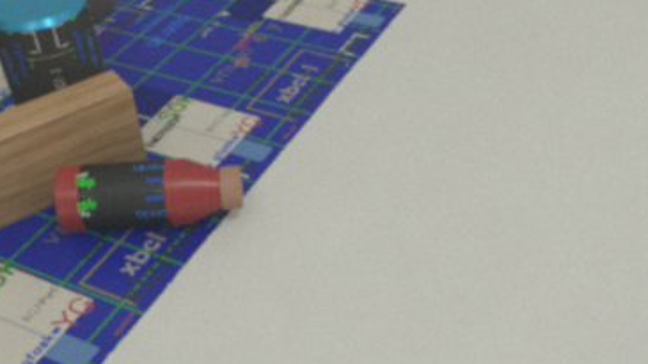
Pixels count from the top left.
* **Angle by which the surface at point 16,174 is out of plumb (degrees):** 0°
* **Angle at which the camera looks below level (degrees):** 40°
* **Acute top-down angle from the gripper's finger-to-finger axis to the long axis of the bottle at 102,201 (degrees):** 3°
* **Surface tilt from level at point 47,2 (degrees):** 0°
